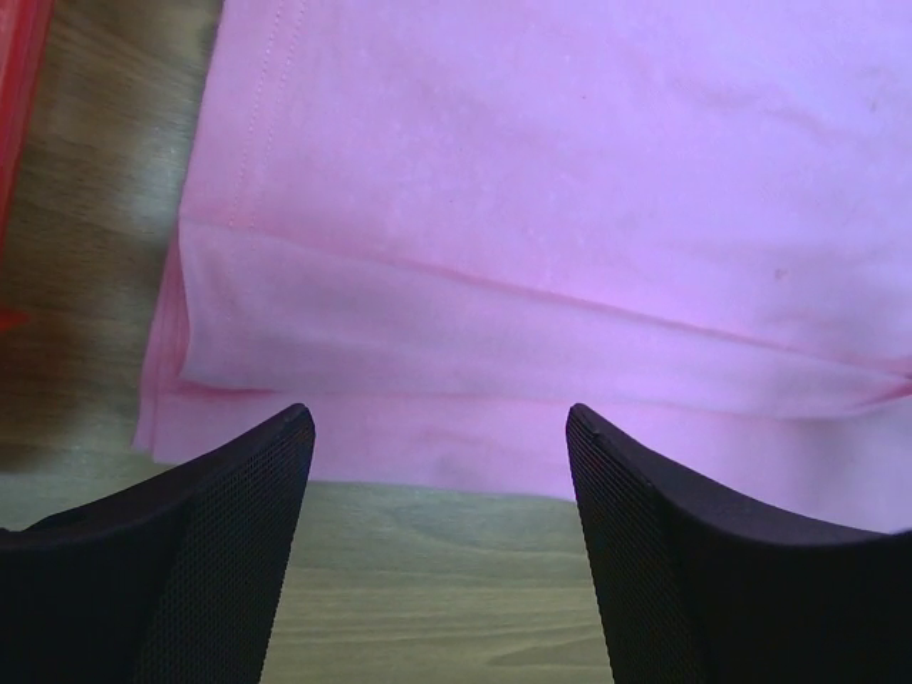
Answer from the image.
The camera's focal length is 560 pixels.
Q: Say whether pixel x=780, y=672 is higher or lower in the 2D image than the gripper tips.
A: lower
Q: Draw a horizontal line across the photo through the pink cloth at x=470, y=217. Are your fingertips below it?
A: yes
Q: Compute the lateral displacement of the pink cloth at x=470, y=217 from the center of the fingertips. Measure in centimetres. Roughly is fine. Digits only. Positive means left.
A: -1
